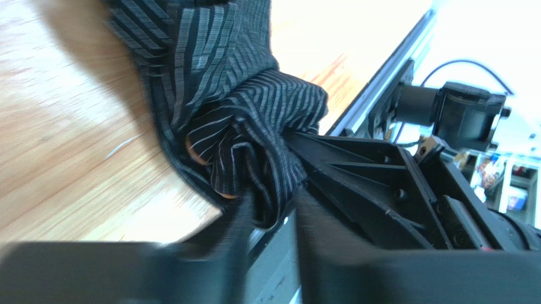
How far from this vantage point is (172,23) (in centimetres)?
11.1

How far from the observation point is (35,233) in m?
0.108

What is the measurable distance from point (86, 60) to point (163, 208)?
0.263 ft

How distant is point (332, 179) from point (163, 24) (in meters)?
0.104

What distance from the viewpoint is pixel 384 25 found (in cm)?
36.4

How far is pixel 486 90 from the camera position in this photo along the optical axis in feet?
1.255

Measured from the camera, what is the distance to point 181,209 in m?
0.165

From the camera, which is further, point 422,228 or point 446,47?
point 446,47

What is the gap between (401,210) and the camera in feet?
0.487

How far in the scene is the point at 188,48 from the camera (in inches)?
4.60

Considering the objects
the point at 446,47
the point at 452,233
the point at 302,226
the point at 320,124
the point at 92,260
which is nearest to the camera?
the point at 92,260

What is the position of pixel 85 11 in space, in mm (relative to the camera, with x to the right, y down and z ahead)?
(-66, -50, 103)

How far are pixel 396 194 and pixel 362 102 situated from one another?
0.241 m

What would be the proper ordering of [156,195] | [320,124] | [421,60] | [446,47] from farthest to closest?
[446,47] → [421,60] → [320,124] → [156,195]

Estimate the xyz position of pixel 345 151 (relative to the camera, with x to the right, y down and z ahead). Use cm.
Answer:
(4.6, 0.0, 17.8)

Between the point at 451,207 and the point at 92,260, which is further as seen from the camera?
the point at 451,207

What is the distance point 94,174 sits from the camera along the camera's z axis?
0.120 m

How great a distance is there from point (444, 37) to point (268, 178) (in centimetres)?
70.7

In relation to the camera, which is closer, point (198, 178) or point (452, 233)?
point (452, 233)

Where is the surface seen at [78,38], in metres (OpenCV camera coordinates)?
(-0.068, -0.041, 0.103)

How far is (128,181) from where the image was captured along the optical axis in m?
0.133

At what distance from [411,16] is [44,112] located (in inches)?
20.12

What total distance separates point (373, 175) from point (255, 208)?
0.226ft
